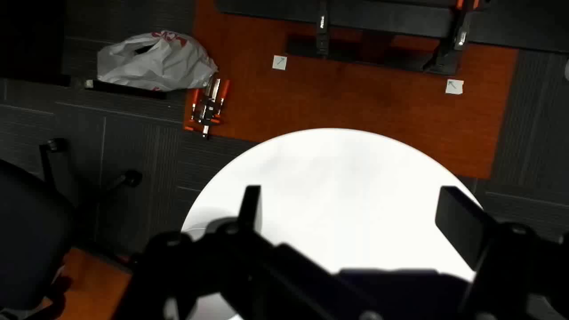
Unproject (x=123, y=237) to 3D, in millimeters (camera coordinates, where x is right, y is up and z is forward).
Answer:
(-720, -335, 1437)

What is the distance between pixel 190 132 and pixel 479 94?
3.871 ft

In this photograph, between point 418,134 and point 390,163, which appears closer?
point 390,163

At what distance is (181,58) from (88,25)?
22.08 inches

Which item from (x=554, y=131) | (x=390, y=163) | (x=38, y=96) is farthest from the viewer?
(x=38, y=96)

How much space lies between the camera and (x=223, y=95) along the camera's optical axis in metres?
1.375

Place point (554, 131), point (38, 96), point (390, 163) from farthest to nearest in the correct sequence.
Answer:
point (38, 96), point (554, 131), point (390, 163)

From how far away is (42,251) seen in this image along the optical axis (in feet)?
3.198

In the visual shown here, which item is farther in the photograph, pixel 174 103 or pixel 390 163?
pixel 174 103

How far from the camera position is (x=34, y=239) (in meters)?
0.974

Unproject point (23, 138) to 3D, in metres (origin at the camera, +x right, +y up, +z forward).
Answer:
(-1.183, 0.104, 1.466)

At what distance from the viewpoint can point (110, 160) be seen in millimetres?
1413

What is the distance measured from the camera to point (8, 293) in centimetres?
100.8

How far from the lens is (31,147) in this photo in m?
1.463

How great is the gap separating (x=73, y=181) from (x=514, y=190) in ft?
6.118

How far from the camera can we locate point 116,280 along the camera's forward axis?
1424 millimetres

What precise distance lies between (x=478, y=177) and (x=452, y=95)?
0.349 meters

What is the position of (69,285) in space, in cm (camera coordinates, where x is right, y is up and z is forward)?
(-95.6, -54.4, 143.1)

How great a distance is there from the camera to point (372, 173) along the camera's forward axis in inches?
22.33

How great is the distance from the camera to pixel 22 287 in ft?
3.274

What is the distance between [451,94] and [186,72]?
105.4cm

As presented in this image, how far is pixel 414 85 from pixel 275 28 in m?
0.611
